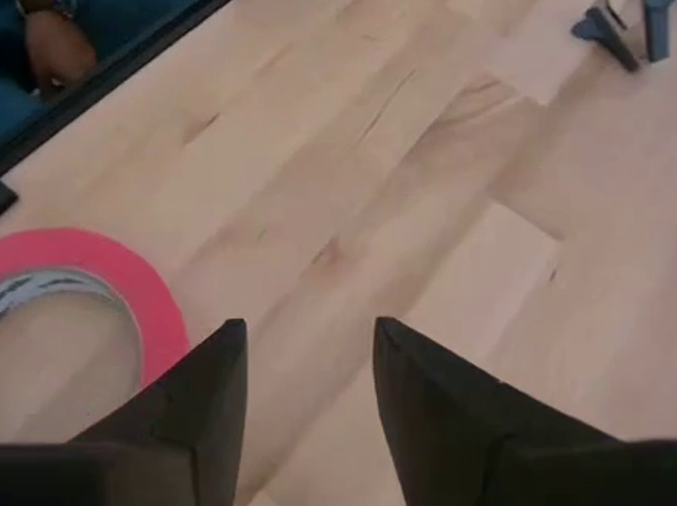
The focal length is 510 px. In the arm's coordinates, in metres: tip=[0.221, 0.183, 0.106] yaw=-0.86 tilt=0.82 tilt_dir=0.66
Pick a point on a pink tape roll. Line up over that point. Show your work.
Pink tape roll: pixel (32, 264)
Where the gripper would land: (274, 418)
Error right in the image ≈ -0.104 m
Error up in the image ≈ 0.057 m
Image right, in the arm's axes = (cos(yaw), sin(yaw)) = (cos(-0.86), sin(-0.86)) = (0.652, -0.758)
Image up, in the arm's axes = (-sin(yaw), cos(yaw)) = (0.758, 0.652)
Move = error right × image right + error up × image up = -0.104 × (0.652, -0.758) + 0.057 × (0.758, 0.652) = (-0.025, 0.116) m
Target = tip + move = (0.221, 0.183) + (-0.025, 0.116) = (0.196, 0.299) m
Length of the move = √((-0.025)² + 0.116²) = 0.119 m
Lined up to begin with (within 0.02 m)? 0.119 ≥ 0.02, so no
